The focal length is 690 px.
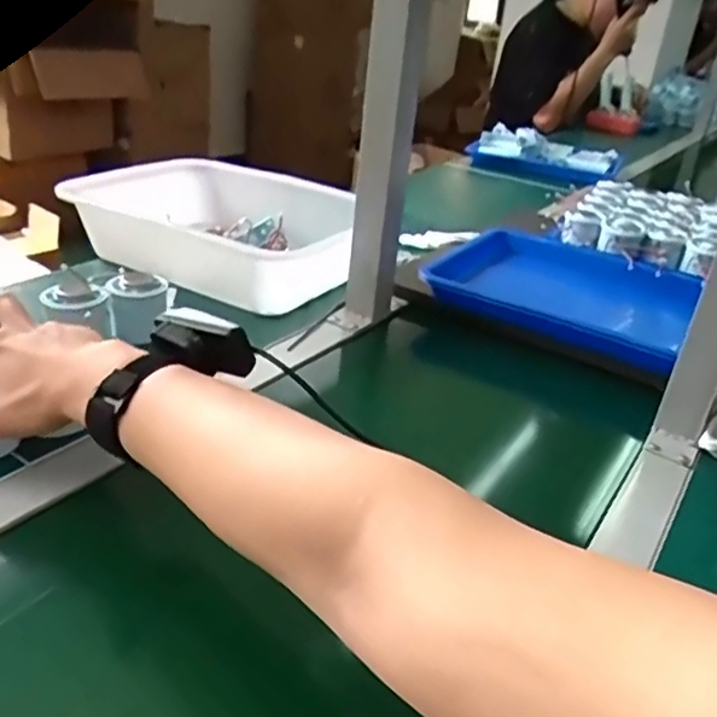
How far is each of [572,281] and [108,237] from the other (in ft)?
1.90

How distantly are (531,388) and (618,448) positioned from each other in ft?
0.35

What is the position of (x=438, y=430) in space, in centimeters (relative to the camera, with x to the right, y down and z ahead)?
(9.4, 8.4, 81.0)

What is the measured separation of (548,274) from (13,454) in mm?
676

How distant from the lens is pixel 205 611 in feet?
1.40

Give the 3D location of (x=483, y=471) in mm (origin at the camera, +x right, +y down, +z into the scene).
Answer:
(147, 133, 809)

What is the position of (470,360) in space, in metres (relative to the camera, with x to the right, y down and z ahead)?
(0.125, 0.002, 0.771)

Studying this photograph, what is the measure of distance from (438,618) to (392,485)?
0.189ft

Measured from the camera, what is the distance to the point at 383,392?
80.9 cm

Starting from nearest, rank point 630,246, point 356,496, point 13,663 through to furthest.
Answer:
point 356,496, point 13,663, point 630,246

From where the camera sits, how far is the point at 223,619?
424 millimetres

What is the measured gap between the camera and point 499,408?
775mm

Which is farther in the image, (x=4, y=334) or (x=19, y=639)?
(x=19, y=639)

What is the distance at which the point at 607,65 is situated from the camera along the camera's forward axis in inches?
77.88

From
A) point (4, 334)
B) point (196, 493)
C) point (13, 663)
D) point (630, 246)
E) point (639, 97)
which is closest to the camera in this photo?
point (196, 493)

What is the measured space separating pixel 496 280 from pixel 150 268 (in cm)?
44.6

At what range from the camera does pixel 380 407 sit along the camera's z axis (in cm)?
81.2

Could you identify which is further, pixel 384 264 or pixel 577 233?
pixel 577 233

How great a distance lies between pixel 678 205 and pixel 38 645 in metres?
0.99

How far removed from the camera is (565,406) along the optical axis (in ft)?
2.41

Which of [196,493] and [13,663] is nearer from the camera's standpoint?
[196,493]

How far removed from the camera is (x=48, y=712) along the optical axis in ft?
2.12

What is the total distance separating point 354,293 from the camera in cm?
74.9
